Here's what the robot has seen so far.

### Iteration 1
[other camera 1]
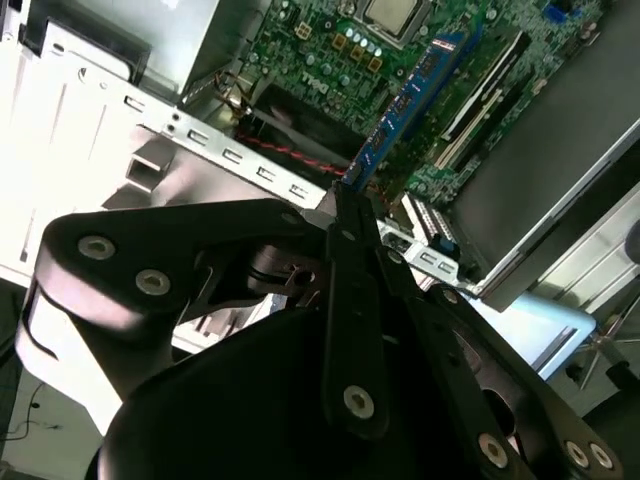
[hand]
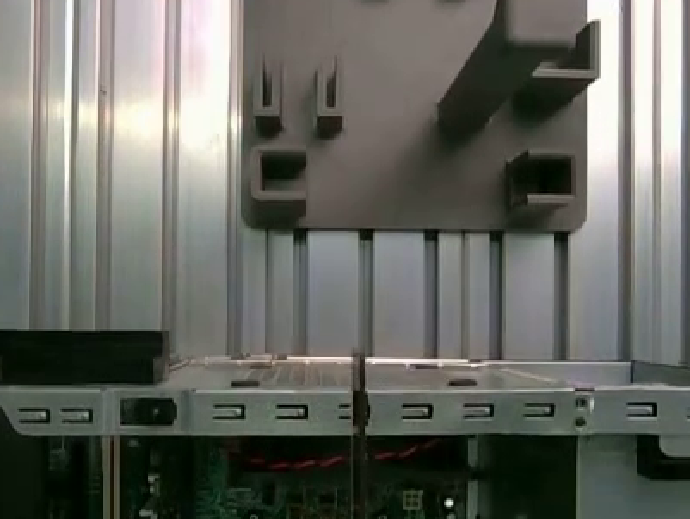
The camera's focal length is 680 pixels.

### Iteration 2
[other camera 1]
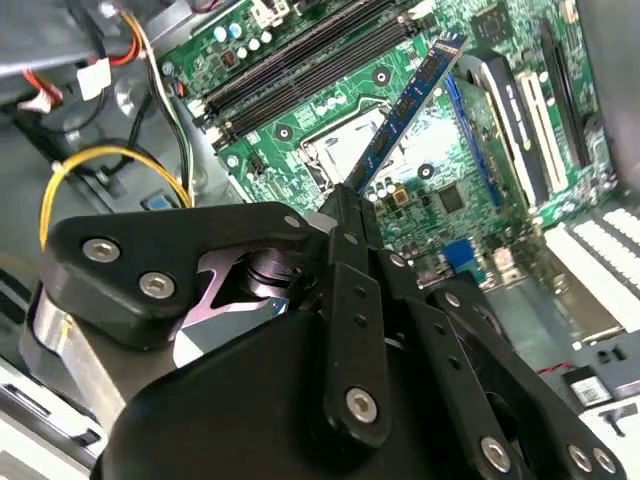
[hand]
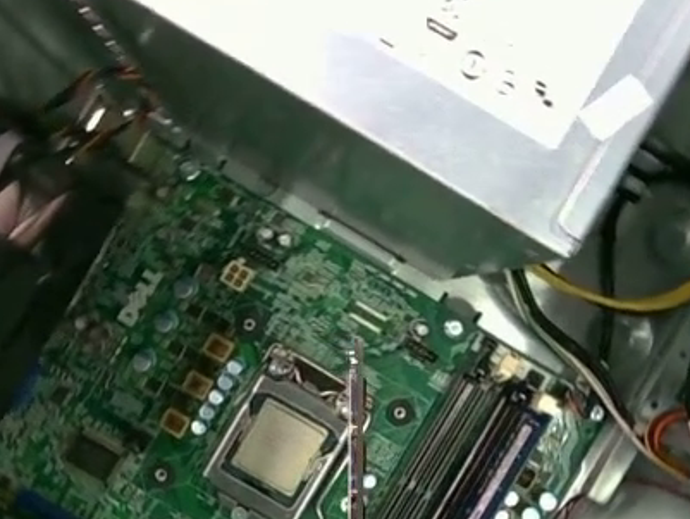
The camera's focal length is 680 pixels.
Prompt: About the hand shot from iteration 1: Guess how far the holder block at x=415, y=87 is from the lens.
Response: The depth is 42 cm.

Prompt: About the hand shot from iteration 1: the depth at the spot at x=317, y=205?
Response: Depth: 41 cm.

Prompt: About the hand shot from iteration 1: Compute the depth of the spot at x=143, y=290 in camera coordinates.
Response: Roughly 40 cm.

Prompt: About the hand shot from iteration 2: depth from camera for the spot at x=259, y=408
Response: The camera is 28 cm from the spot at x=259, y=408.

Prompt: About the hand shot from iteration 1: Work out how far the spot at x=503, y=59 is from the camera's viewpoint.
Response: It's 30 cm away.

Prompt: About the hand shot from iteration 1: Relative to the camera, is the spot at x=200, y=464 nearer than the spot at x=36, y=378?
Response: no

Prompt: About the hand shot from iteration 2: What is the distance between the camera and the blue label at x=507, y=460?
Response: Somewhere near 27 cm.

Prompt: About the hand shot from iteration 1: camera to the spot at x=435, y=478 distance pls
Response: 39 cm or so.

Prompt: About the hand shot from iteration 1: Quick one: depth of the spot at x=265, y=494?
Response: 38 cm, roughly.

